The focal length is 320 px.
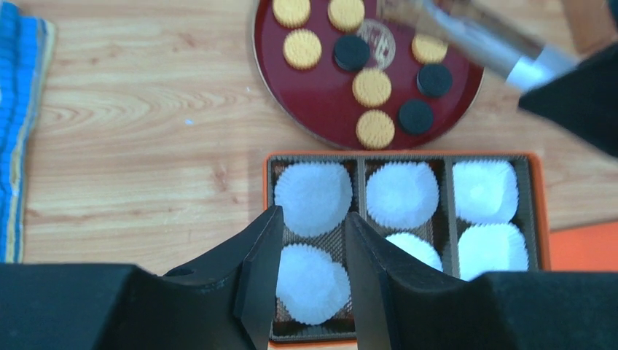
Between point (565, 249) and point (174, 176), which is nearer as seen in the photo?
point (174, 176)

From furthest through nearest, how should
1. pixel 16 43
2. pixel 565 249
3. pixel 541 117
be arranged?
pixel 565 249
pixel 16 43
pixel 541 117

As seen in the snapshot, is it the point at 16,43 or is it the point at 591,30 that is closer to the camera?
the point at 16,43

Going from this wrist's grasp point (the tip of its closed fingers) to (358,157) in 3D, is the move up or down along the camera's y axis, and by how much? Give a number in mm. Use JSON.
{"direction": "up", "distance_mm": 42}

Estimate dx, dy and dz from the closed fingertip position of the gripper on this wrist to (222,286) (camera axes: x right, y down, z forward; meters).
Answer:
(-0.017, 0.002, -0.090)

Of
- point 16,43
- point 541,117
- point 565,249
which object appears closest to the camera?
point 541,117

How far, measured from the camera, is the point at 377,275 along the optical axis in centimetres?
7.5

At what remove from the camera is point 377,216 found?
373mm

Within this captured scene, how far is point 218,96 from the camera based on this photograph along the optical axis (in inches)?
15.30

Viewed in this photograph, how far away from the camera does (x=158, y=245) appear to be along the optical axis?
1.186 ft

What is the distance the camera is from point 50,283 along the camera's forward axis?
0.033 metres

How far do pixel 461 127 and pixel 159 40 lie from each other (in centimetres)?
40.4

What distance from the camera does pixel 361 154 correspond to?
350 millimetres

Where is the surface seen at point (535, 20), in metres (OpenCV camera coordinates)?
(0.320, -0.229, 0.450)

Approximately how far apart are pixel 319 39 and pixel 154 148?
0.247 meters

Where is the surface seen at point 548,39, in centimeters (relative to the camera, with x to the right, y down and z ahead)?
(33.8, -20.0, 44.9)

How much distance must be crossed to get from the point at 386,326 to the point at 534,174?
393 mm

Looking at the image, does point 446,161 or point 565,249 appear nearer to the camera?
point 446,161

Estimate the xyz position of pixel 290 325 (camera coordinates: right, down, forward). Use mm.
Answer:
(-26, 160, 341)

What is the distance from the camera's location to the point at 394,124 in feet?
1.316

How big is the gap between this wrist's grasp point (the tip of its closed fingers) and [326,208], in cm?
21.8

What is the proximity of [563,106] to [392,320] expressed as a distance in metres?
0.219

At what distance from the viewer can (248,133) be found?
387 millimetres

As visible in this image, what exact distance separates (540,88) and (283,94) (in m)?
0.268

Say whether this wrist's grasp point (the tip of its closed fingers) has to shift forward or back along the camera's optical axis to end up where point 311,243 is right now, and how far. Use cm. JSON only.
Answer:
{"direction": "forward", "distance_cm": 20.9}

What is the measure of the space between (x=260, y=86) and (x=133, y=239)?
236mm

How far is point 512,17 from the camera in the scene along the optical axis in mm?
446
